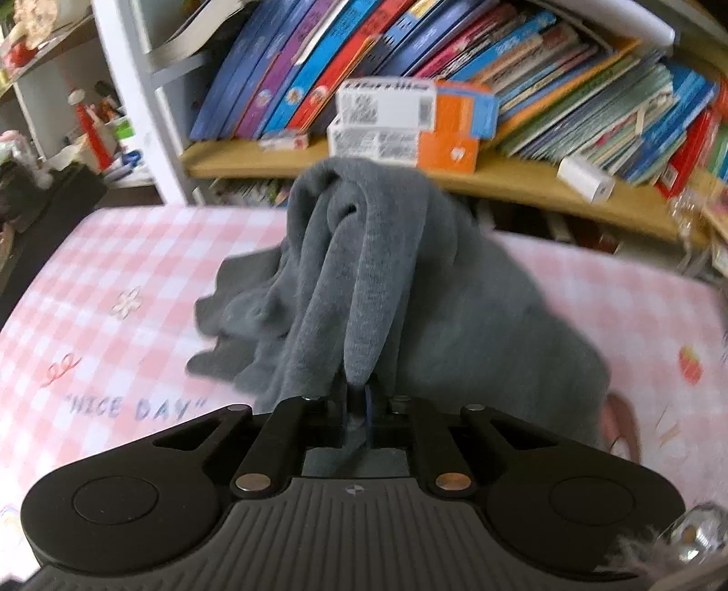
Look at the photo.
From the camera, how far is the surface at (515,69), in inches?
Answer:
9.5 in
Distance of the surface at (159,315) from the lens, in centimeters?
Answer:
26.5 cm
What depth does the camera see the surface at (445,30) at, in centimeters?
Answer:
23.4 cm
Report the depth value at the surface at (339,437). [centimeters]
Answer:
8.8 cm
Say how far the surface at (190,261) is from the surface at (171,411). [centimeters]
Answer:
15.5 cm
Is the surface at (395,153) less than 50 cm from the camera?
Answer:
Yes
